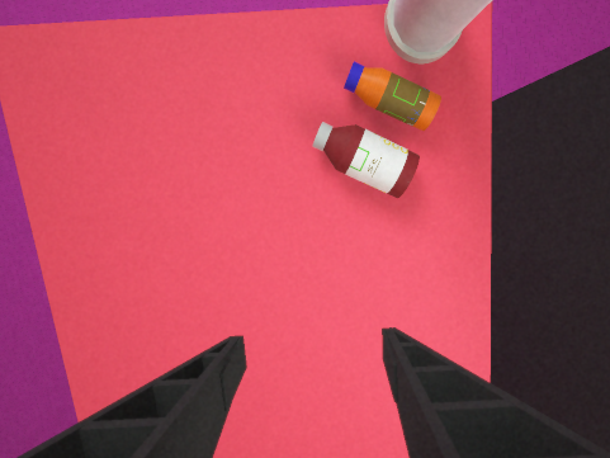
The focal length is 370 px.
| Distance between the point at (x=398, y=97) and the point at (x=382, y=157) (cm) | 7.0 centimetres |
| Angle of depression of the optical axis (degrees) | 83° |
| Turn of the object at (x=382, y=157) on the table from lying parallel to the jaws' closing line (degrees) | 27° |
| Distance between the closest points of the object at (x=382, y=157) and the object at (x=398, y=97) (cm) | 2.7 centimetres |
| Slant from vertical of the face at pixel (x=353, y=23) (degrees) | 90° |
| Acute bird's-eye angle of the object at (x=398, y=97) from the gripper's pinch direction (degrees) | 25° |
